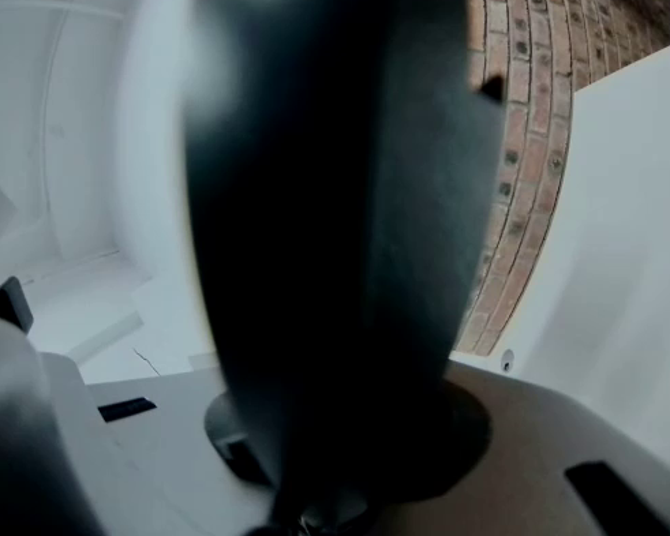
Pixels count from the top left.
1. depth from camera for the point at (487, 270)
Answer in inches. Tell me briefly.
In this image, the depth of the point at (487, 270) is roughly 15.4 in.
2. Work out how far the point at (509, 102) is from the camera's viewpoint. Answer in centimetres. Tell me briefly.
Along the camera's viewing axis, the point at (509, 102) is 24.8 cm out.
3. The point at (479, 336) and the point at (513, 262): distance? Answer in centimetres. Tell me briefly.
The point at (479, 336) and the point at (513, 262) are 20.7 cm apart.
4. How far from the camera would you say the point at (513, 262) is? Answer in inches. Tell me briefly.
The point at (513, 262) lies at roughly 14.3 in from the camera.
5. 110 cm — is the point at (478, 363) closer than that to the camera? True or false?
true
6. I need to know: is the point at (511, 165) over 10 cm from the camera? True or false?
true
